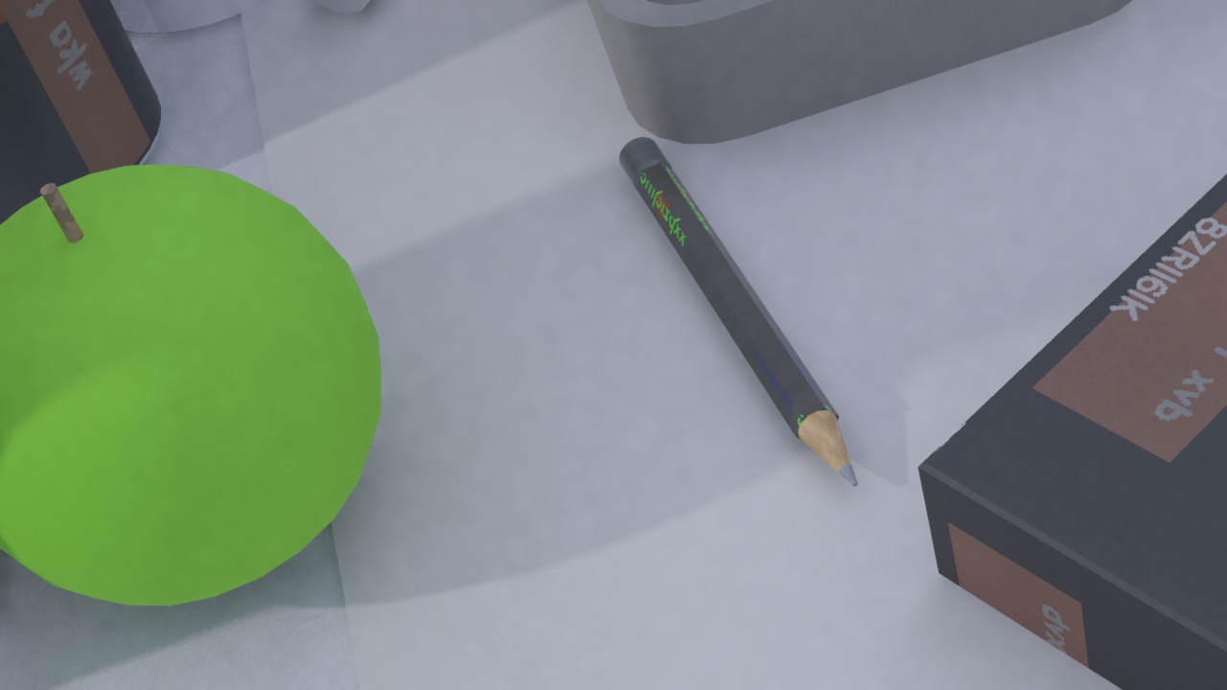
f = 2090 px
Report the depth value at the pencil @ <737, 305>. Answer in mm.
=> 363 millimeters
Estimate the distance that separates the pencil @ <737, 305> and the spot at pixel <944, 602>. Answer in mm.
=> 70 millimeters
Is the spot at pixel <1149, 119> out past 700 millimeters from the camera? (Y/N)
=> N
